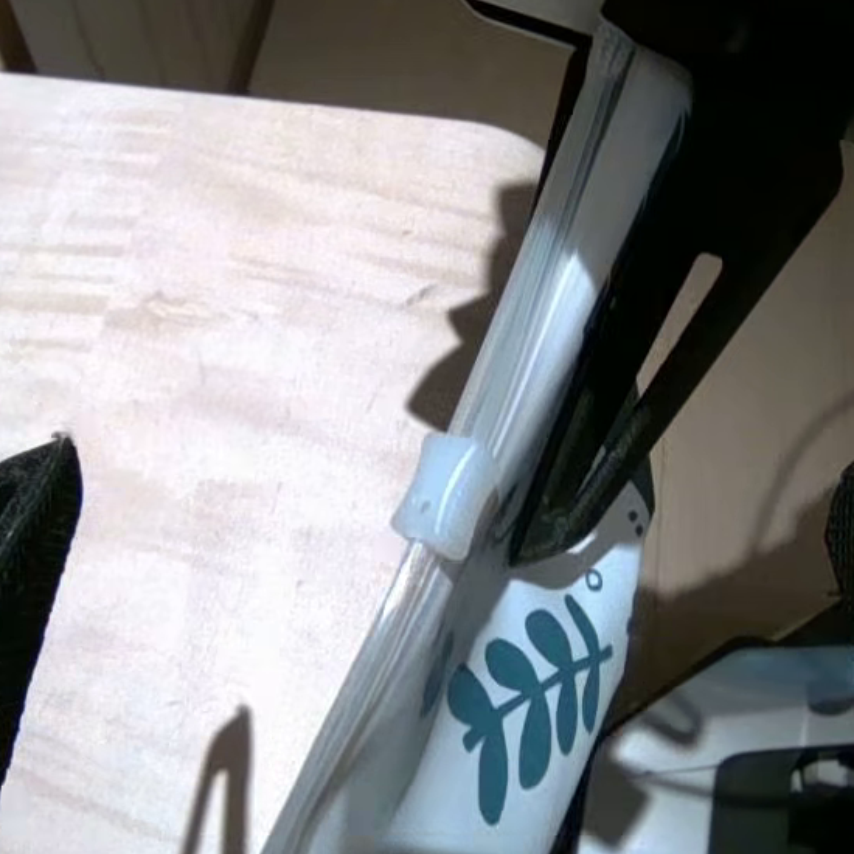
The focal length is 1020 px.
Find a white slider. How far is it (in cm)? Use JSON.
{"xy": [449, 496], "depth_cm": 10.6}
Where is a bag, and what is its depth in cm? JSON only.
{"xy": [530, 688], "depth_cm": 15.2}
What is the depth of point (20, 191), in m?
0.31
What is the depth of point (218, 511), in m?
0.26
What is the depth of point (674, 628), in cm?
99.6
